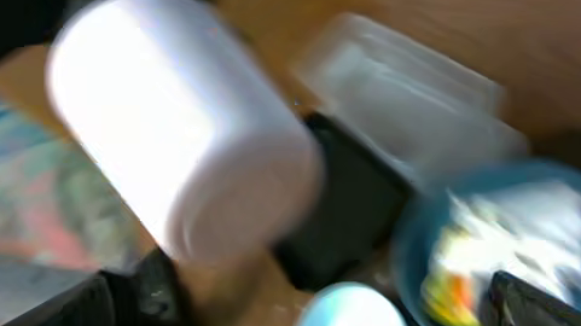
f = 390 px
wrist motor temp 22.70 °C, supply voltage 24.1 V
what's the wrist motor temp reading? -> 22.70 °C
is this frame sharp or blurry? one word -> Blurry
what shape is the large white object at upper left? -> It's a cylinder with rounded edges at the end.
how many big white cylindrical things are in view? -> just one
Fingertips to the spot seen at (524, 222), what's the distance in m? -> 0.364 metres
